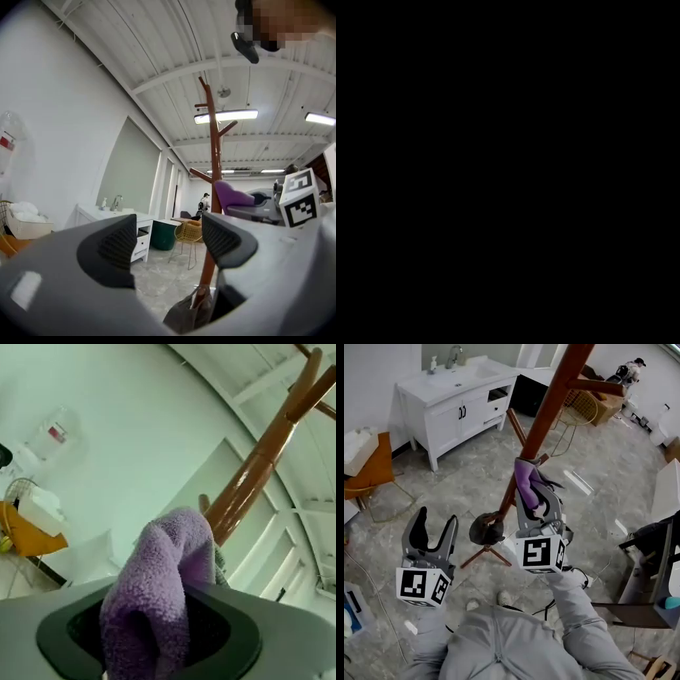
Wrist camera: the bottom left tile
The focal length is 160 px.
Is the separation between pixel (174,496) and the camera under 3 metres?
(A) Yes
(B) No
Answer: A
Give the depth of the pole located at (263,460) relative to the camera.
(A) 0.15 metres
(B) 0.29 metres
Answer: A
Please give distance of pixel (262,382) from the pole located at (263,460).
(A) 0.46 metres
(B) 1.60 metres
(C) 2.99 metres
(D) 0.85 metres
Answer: B
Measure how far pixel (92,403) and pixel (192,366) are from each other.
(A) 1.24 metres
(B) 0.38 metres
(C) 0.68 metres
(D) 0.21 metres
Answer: A
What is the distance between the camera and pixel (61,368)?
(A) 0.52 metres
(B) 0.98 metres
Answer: B
